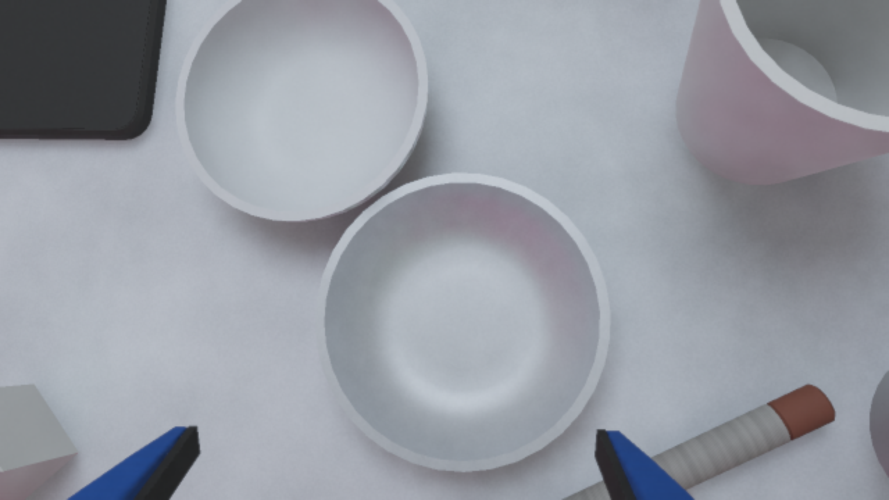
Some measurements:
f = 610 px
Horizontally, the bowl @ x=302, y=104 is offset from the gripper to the left.
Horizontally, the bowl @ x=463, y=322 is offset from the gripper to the right.
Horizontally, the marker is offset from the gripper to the right.
